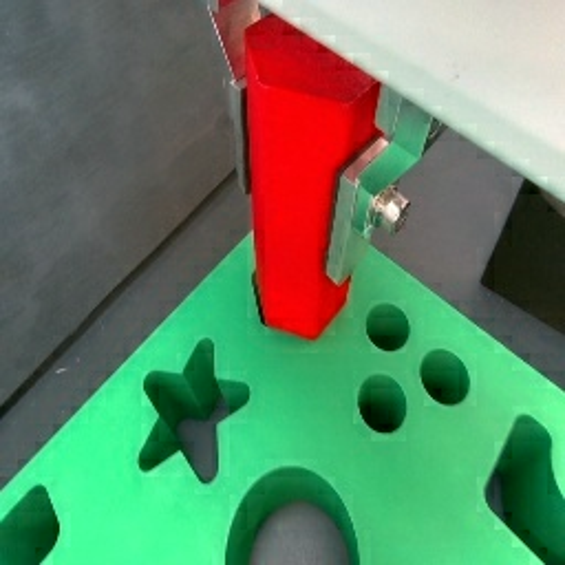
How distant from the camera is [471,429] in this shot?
0.488 ft

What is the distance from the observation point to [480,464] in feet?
0.466

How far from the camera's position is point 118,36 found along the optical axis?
271 millimetres

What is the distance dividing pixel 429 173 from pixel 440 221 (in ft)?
0.147

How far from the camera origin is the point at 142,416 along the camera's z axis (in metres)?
0.169

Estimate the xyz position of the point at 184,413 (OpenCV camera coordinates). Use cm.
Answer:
(-5.6, 5.9, 21.2)

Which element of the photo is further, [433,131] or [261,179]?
[261,179]

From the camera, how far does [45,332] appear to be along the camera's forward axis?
0.803 ft

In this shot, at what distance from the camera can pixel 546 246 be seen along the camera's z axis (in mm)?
196

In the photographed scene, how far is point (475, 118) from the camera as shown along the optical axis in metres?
0.066

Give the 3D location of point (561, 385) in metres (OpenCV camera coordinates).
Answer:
(0.169, 0.044, 0.202)

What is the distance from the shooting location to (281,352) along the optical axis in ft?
0.581

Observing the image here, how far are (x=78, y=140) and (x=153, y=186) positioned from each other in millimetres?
58

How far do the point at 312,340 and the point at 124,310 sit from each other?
16.1cm

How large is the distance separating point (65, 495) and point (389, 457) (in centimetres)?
14.6

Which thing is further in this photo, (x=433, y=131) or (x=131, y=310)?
(x=131, y=310)

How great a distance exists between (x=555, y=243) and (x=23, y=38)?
0.357 meters

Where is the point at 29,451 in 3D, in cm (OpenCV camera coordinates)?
(-15.8, 8.0, 22.0)

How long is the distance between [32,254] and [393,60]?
0.261 metres

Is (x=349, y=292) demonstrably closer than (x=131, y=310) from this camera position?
Yes

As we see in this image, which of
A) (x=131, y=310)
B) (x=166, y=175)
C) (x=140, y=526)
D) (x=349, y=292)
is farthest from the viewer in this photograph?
(x=166, y=175)

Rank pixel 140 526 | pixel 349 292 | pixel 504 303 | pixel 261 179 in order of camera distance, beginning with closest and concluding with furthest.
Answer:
1. pixel 261 179
2. pixel 140 526
3. pixel 349 292
4. pixel 504 303

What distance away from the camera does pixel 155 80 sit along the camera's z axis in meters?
0.284
